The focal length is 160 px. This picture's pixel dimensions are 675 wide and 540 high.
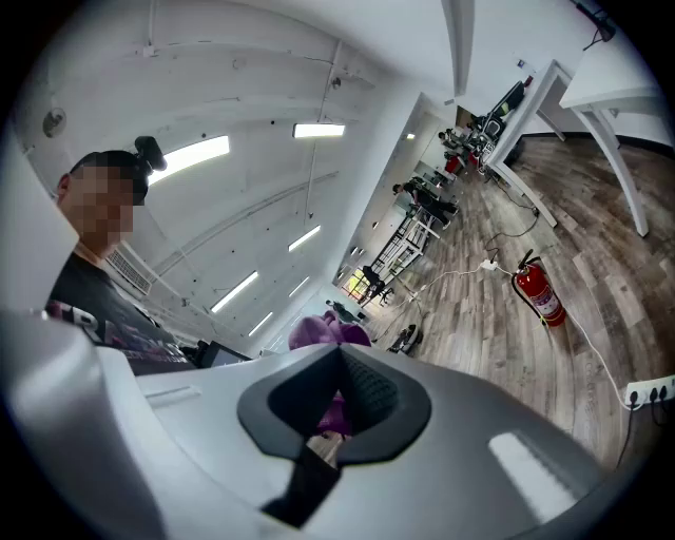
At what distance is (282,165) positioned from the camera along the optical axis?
102.62 inches

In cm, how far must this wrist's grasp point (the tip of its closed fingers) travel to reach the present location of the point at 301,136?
257.2

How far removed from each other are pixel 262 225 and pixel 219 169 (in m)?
1.769

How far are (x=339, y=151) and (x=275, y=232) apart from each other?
2716mm

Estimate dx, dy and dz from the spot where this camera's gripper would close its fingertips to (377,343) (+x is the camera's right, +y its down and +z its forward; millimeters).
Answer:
(700, 1392, 2732)

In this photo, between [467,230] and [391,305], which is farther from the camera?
[391,305]

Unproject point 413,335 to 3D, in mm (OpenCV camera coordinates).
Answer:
(868, 811, 1713)

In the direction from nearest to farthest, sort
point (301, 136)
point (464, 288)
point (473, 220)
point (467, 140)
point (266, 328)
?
1. point (464, 288)
2. point (301, 136)
3. point (473, 220)
4. point (467, 140)
5. point (266, 328)

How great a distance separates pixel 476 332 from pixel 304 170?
3.953 metres

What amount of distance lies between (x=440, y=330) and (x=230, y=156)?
3.426 m

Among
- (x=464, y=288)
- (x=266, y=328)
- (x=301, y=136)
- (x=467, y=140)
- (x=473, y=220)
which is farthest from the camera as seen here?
(x=266, y=328)

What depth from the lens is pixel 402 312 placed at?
2.770m

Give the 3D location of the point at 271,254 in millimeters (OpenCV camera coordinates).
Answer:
(-2052, -385, 4511)

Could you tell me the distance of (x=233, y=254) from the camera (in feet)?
10.476

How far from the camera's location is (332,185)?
4.516 m

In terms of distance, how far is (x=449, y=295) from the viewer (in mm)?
1695

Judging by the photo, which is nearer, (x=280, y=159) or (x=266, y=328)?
(x=280, y=159)

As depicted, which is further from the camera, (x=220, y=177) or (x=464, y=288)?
(x=220, y=177)

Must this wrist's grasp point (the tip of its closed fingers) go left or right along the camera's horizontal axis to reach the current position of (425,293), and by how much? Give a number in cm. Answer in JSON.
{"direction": "right", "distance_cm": 138.8}

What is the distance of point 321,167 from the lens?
3556 millimetres

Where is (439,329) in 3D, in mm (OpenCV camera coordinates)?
(1040, 655, 1469)

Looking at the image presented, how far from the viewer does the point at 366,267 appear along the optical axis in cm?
464.2

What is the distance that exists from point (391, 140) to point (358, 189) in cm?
158.0

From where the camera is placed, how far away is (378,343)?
278.5 cm

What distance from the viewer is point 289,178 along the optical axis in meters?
3.022

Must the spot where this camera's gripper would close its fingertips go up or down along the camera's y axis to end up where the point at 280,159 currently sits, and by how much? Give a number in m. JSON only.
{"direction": "up", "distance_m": 2.016}

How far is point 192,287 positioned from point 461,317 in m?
4.396
